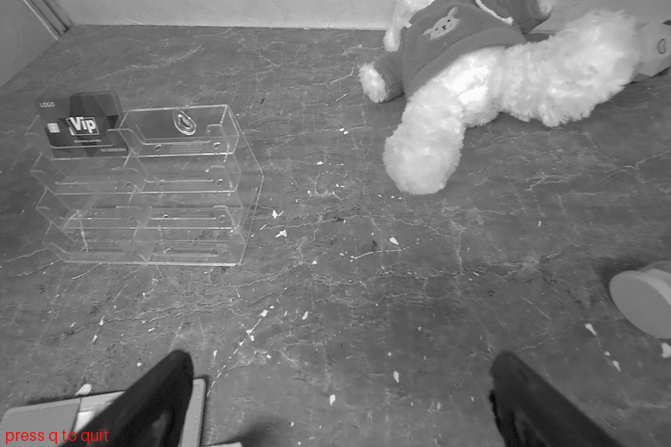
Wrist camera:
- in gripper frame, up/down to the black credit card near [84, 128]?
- Up by 5 mm
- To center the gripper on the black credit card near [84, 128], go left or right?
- Left
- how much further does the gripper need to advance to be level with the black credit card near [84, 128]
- 230 mm
